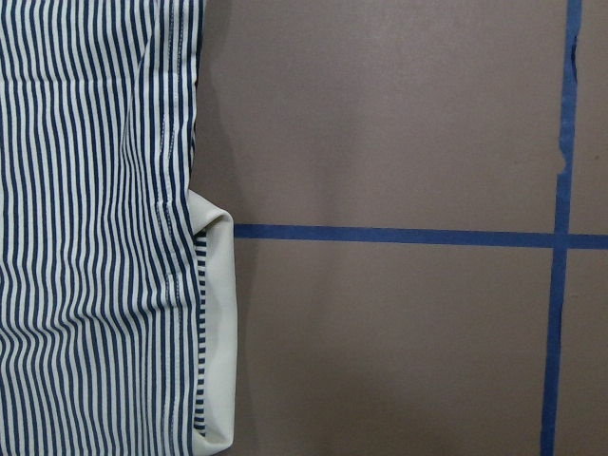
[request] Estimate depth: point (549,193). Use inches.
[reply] around 11.7 inches
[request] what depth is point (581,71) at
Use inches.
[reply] around 11.6 inches
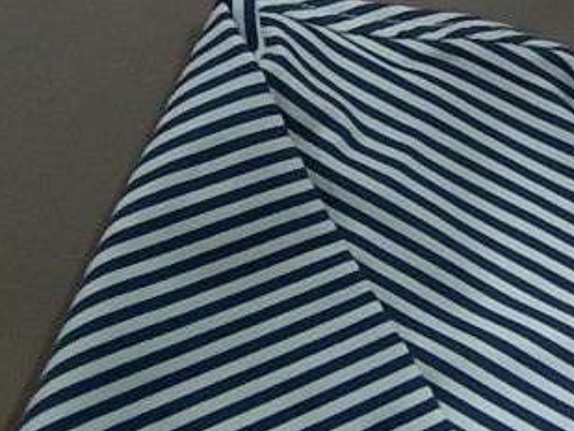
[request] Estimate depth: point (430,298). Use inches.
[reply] around 9.1 inches
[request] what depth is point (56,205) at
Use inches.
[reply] around 9.3 inches
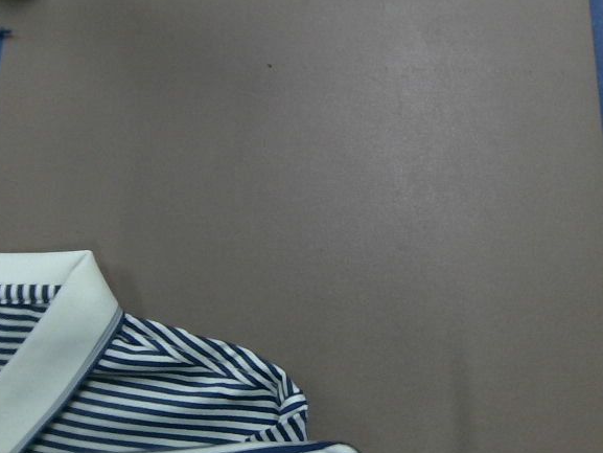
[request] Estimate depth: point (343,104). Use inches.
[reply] around 12.2 inches
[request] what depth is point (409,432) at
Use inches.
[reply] around 10.0 inches
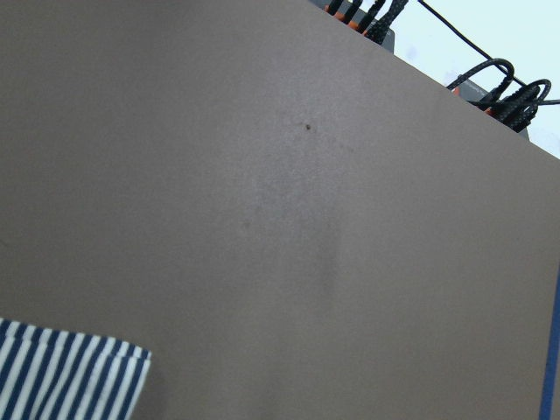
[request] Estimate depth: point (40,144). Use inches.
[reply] around 7.0 inches
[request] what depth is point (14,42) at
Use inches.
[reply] around 7.1 inches
